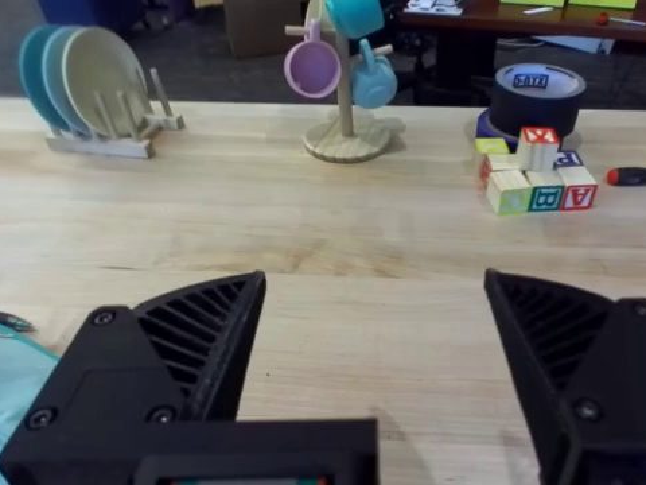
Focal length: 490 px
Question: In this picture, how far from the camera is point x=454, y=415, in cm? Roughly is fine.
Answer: 30 cm

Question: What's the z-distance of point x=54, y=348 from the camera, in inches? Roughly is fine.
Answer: 15 in

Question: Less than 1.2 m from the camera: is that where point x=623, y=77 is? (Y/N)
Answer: N

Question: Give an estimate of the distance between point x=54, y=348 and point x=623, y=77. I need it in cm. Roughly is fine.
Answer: 314 cm

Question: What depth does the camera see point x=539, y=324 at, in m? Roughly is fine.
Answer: 0.14 m

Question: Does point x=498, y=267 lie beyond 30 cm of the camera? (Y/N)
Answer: Y

